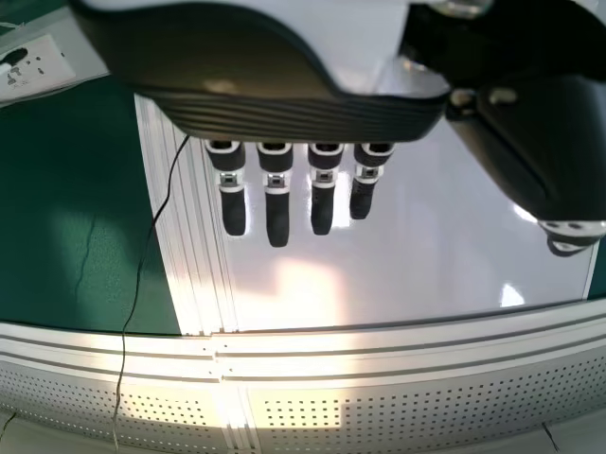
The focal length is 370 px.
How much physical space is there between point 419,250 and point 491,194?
12.0 centimetres

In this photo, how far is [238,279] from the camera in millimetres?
504

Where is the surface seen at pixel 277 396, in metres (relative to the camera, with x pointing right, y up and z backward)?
(-0.056, -0.295, -0.571)

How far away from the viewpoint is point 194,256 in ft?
1.621

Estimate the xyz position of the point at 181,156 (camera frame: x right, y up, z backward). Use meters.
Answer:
(-0.162, 0.077, -0.443)

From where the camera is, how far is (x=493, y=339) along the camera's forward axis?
1.715 feet

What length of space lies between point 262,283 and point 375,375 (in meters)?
0.233

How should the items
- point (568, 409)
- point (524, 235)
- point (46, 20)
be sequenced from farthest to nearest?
1. point (568, 409)
2. point (524, 235)
3. point (46, 20)

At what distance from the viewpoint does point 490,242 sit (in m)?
0.471

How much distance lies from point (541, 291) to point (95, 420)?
0.892 metres

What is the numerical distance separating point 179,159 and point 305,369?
35.6 centimetres

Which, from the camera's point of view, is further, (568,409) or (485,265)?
(568,409)

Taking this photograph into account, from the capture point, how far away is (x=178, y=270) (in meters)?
0.503

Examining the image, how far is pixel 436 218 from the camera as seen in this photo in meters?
0.460

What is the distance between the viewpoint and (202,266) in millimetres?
499

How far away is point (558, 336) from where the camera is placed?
524 mm

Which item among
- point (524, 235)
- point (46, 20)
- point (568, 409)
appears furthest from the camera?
point (568, 409)

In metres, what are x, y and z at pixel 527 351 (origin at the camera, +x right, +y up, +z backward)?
(0.358, -0.222, -0.533)

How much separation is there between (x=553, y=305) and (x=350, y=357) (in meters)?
0.335

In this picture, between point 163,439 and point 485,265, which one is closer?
point 485,265

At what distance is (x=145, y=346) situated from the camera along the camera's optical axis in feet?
1.799

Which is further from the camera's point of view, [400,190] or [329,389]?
[329,389]

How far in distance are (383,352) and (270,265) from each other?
217 mm
